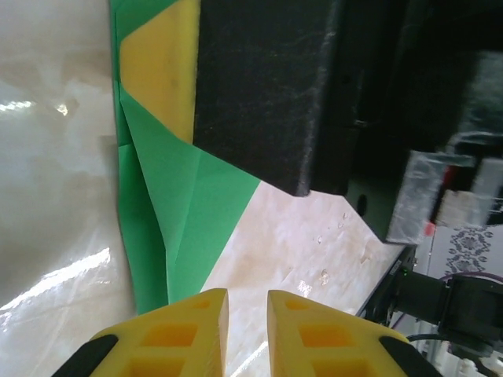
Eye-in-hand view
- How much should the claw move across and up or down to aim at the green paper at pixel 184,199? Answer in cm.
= left 2.8; up 1.0
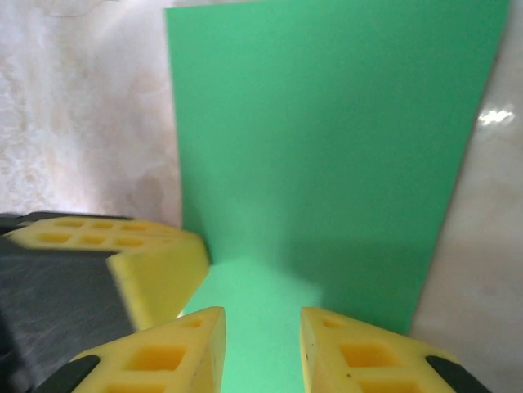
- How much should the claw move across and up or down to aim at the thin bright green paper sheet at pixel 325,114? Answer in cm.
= right 1.5; up 5.7
